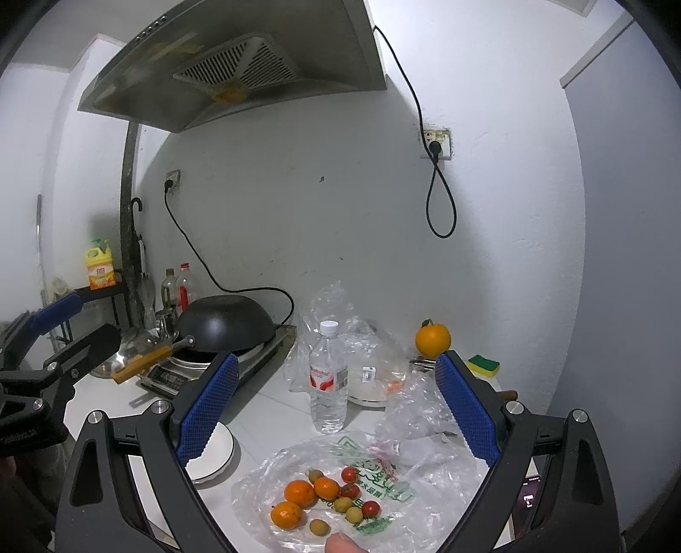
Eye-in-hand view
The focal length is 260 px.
At what distance from the camera does the spot at pixel (329, 164) appear (cm)? Spell it out.
Seventy-three centimetres

Need depth of the spot at pixel (148, 394) from the camera. Give it in cm. Spell it out.
Forty-nine centimetres

How far away does the spot at pixel (210, 339) sit from the point where this was shot (cm)? Spell it out.
Fifty-eight centimetres

From where this photo was taken, how far away is the spot at pixel (465, 111) (cm)? Spell it out.
Fifty-nine centimetres

Is the camera more than 50 centimetres away from the spot at pixel (125, 259)? Yes or no?
Yes

Camera distance of the spot at pixel (423, 165) (cm)? Spell it out.
Sixty-six centimetres

From where this photo was taken, how far away is the spot at pixel (229, 128) (cm)? Spell it out.
Eighty centimetres

